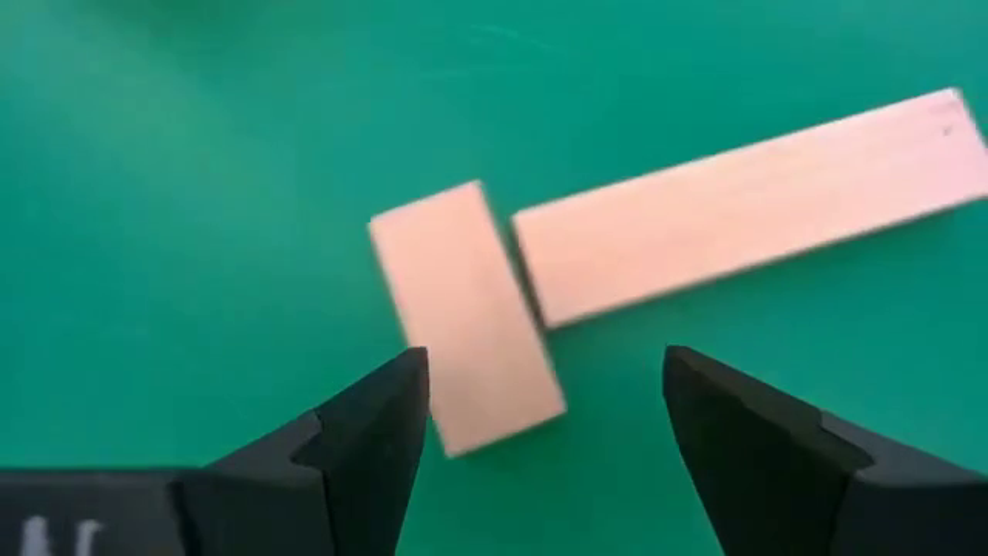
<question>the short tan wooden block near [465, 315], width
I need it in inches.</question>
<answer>roughly 1.1 in</answer>
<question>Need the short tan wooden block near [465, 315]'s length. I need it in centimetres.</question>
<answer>roughly 5.7 cm</answer>
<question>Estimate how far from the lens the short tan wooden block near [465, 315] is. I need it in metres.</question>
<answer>roughly 0.111 m</answer>
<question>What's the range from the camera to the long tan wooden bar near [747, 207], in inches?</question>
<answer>roughly 4.4 in</answer>
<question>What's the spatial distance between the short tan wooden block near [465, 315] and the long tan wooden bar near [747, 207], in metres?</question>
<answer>roughly 0.068 m</answer>
